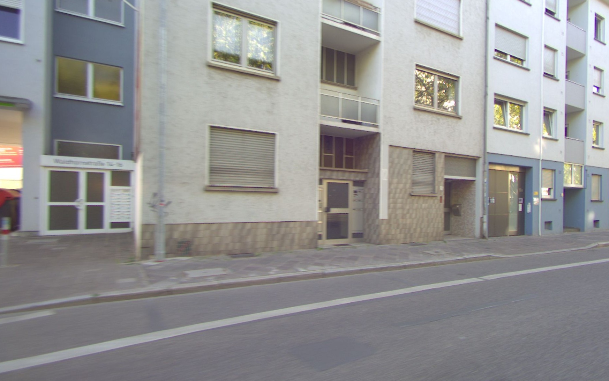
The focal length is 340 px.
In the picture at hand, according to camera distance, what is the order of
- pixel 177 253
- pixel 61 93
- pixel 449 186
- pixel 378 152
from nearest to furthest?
pixel 177 253 → pixel 378 152 → pixel 61 93 → pixel 449 186

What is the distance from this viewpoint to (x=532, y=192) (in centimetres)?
1532

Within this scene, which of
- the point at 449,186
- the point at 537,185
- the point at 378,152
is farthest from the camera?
the point at 537,185

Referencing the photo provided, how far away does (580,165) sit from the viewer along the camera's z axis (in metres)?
17.7

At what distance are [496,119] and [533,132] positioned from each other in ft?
5.95

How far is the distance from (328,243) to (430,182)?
461 cm

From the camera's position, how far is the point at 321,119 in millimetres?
9977

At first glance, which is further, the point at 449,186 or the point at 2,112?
the point at 449,186

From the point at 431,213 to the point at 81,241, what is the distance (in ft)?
36.2

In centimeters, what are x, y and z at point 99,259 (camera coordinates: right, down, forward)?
(-438, 143, 750)

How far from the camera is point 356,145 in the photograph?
11.9 metres

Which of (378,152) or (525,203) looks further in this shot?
(525,203)

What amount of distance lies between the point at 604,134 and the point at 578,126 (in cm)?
272

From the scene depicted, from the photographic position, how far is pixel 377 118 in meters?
11.1

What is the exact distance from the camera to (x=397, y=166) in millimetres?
11398

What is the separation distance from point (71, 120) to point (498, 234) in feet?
55.8

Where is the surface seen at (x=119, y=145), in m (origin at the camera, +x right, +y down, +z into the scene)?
(-6.90, -1.63, 13.16)

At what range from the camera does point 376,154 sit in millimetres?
11056

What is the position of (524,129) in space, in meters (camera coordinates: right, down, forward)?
(9.87, -2.64, 15.06)

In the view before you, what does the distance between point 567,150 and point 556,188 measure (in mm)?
2166

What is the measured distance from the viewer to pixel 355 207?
11468 mm

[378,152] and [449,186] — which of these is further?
[449,186]

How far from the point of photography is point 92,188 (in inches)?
460
